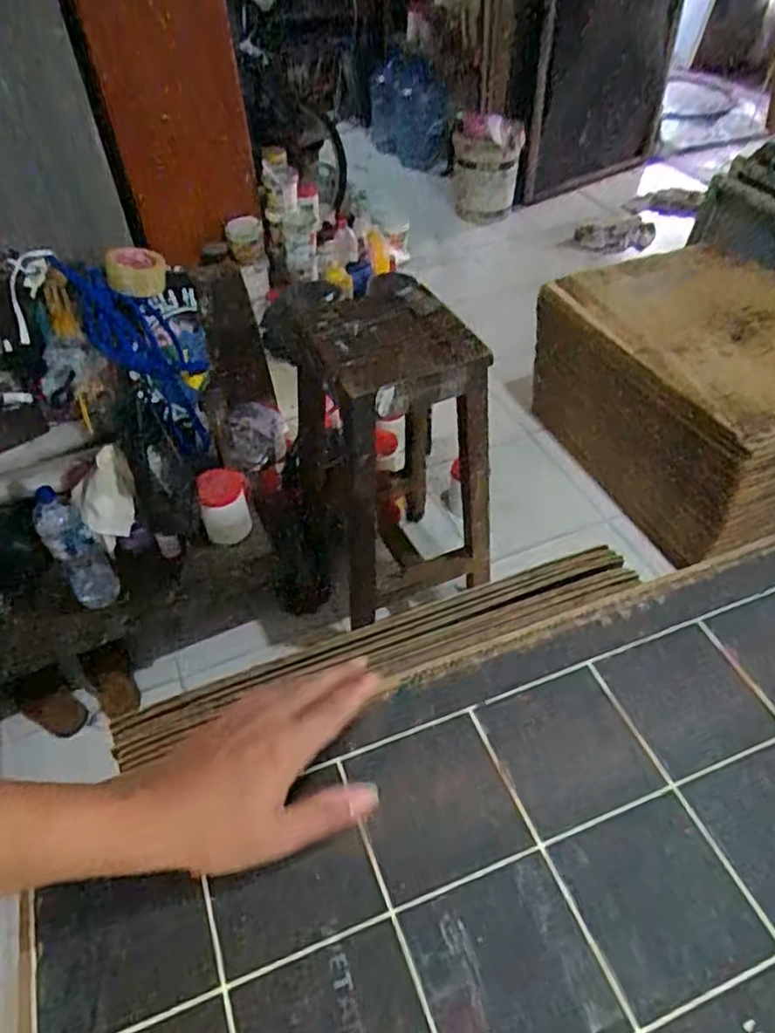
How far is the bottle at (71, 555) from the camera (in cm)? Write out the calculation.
Endpoints: (39, 487), (110, 606)
Real size ≈ 28.3 cm
Size in the image = √((110 - 39)² + (606 - 487)²) = 139 px
Focal length ≈ 680 px
Distance = focal length · real size / size in the image = 680 · 28.3 / 139 = 138.4 cm
